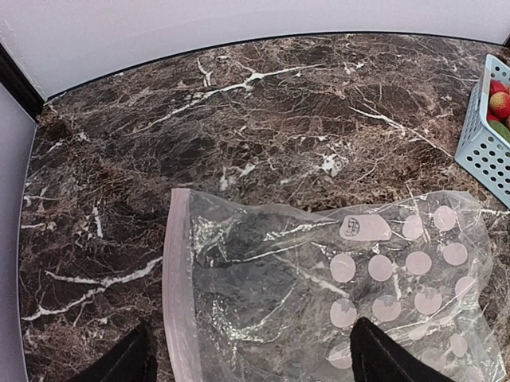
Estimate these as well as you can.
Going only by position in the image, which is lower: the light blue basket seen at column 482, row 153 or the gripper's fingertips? The gripper's fingertips are lower in the image.
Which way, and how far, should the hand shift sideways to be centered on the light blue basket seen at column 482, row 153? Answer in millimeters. Looks like 277 millimeters to the right.
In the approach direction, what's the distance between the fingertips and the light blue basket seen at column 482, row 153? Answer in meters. That'd be 0.178 meters.
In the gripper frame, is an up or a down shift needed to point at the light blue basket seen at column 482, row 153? The gripper should go up.
